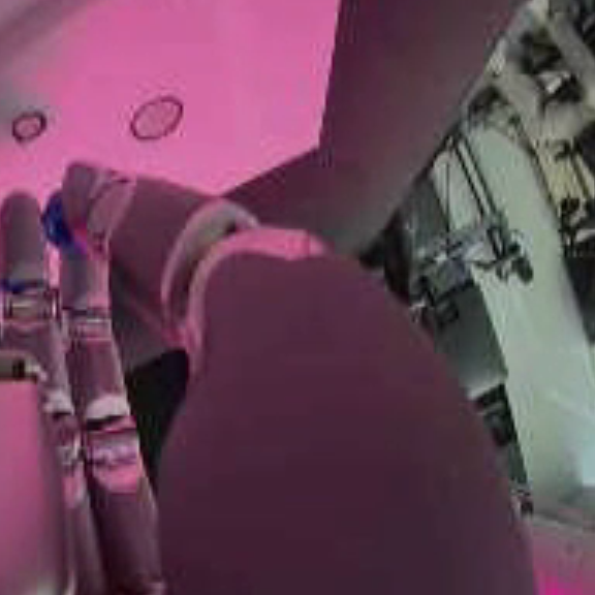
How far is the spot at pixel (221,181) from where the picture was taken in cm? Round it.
24

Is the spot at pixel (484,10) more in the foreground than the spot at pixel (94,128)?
no

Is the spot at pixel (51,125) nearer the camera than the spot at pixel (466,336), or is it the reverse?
spot at pixel (51,125)

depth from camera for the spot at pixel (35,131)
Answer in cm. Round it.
12

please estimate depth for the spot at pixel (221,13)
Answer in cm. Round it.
13

